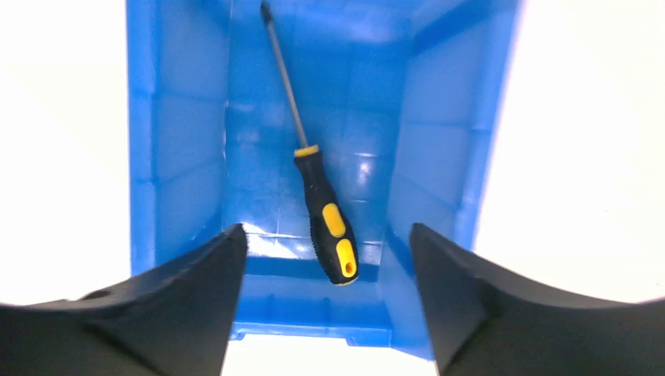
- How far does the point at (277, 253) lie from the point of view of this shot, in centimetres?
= 26
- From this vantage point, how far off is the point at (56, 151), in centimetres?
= 24
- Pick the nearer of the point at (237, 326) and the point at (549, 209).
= point at (237, 326)
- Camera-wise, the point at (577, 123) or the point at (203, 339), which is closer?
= point at (203, 339)
